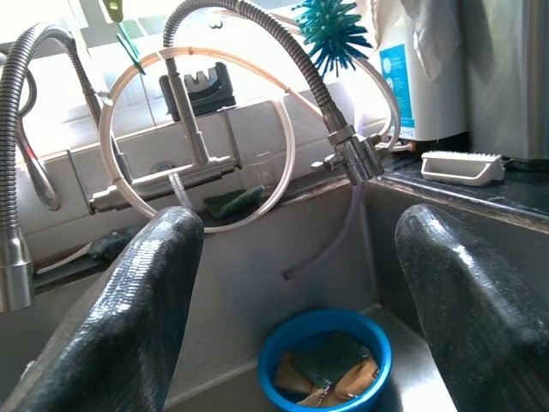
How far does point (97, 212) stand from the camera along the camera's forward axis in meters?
0.430

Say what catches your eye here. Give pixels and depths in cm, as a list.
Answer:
- blue bowl [325, 355]: 44.0 cm

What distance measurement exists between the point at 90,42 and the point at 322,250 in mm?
375

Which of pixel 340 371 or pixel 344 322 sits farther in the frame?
pixel 344 322

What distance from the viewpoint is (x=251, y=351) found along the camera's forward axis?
18.60 inches

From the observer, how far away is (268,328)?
0.475 metres

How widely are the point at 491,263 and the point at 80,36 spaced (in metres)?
0.421

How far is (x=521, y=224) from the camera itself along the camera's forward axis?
10.40 inches

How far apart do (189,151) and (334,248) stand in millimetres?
241

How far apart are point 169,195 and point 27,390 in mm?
378

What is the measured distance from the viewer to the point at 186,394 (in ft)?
1.472

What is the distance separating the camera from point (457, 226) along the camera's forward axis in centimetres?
8.1

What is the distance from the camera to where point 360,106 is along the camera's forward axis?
48.0cm

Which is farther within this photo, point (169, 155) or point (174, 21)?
point (169, 155)

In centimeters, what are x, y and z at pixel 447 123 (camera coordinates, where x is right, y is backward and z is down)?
(19.9, -39.3, -9.6)

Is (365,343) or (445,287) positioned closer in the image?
(445,287)

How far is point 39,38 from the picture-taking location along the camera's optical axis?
0.288 metres

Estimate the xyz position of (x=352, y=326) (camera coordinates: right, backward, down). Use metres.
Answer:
(0.102, -0.461, 0.165)
